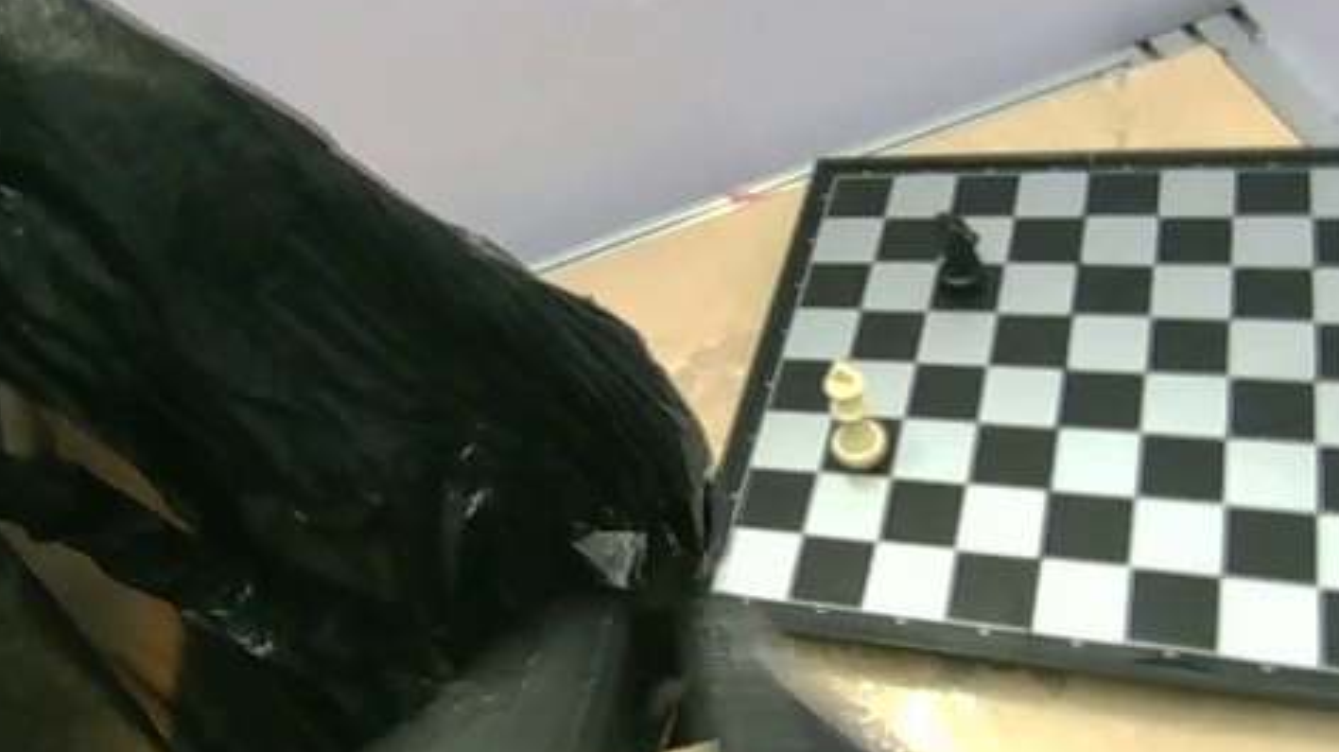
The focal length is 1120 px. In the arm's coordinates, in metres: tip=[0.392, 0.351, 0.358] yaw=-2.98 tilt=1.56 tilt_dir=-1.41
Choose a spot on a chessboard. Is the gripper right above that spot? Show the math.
Chessboard: at (1167, 466)
Spot straight below the gripper: (647, 616)
Error right in the image ≈ 0.153 m
Error up in the image ≈ 0.235 m
Image right, in the arm's axes = (cos(yaw), sin(yaw)) = (cos(-2.98), sin(-2.98)) = (-0.987, -0.161)
Image up, in the arm's axes = (-sin(yaw), cos(yaw)) = (0.161, -0.987)
Move = error right × image right + error up × image up = 0.153 × (-0.987, -0.161) + 0.235 × (0.161, -0.987) = (-0.113, -0.257) m
New position = tip + move = (0.392, 0.351) + (-0.113, -0.257) = (0.279, 0.094) m
Length of the move = √((-0.113)² + (-0.257)²) = 0.281 m
Lined up (within 0.02 m)? 0.281 ≥ 0.02, so no
